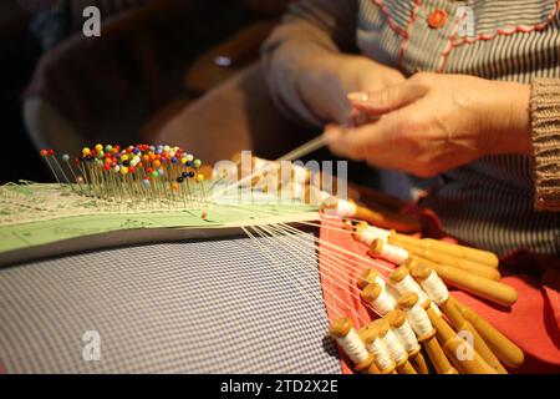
From the lens, the wooden bobbin at (471, 282) is about 53.2 centimeters away.
